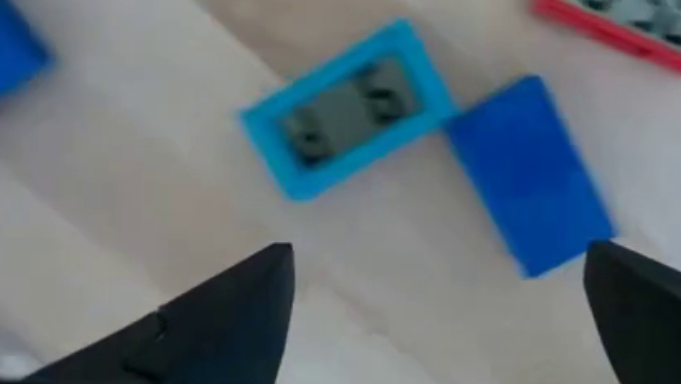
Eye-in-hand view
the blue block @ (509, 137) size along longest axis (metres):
0.064
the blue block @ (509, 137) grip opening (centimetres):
3.5
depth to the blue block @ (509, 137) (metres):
0.179
